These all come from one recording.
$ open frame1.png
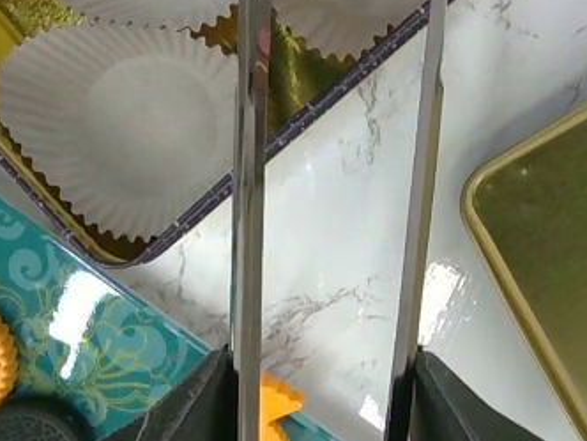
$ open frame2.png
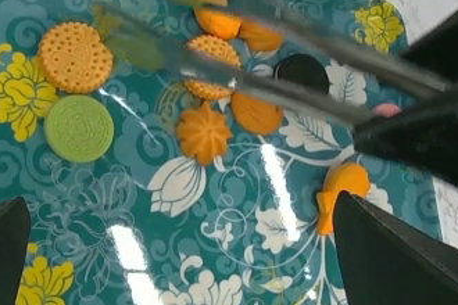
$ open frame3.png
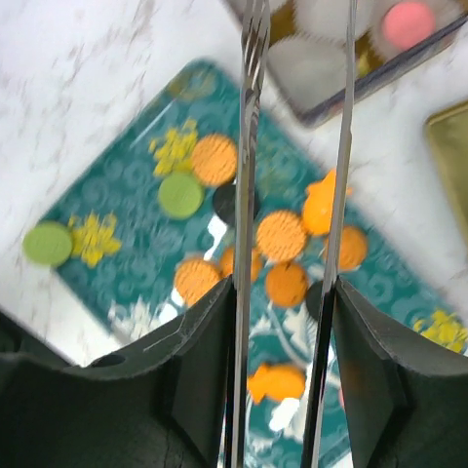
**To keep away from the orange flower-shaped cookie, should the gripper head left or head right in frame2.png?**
left

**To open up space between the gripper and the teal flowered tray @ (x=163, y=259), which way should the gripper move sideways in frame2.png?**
right

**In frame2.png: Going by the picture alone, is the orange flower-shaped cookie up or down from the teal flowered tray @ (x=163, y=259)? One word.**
up

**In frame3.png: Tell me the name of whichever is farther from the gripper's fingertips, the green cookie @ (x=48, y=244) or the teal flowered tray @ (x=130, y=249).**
green cookie

